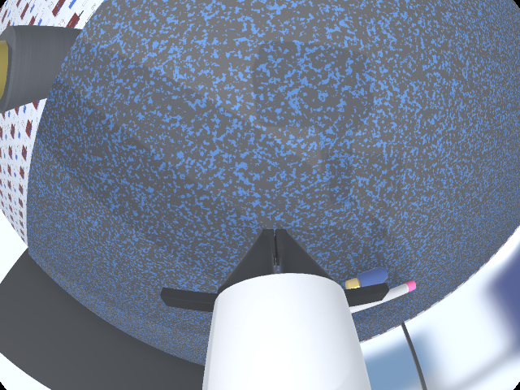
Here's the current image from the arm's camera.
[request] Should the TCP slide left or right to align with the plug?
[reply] Right
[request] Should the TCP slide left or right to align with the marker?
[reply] Right
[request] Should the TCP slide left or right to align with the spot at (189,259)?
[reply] Left
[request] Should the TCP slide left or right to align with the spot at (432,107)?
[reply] Right
